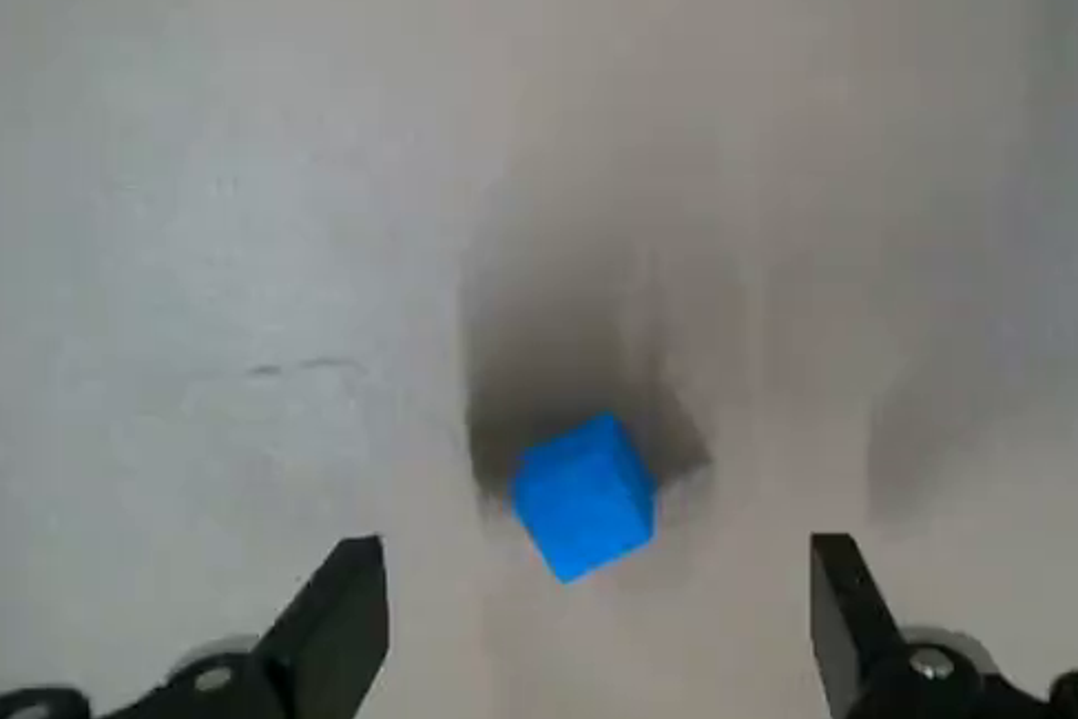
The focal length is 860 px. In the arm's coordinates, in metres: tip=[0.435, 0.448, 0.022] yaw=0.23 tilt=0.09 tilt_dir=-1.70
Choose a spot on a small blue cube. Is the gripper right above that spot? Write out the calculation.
Small blue cube: at (583, 490)
Where the gripper would land: (604, 551)
Gap right in the image ≈ -0.003 m
Gap up in the image ≈ 0.012 m
Image right, in the arm's axes = (cos(yaw), sin(yaw)) = (cos(0.23), sin(0.23)) = (0.974, 0.228)
Image up, in the arm's axes = (-sin(yaw), cos(yaw)) = (-0.228, 0.974)
Move = gap right × image right + gap up × image up = -0.003 × (0.974, 0.228) + 0.012 × (-0.228, 0.974) = (-0.006, 0.011) m
New position = tip + move = (0.435, 0.448) + (-0.006, 0.011) = (0.429, 0.459) m
Distance to move = √((-0.006)² + 0.011²) = 0.013 m
Lined up (within 0.02 m)? 0.013 < 0.02, so yes
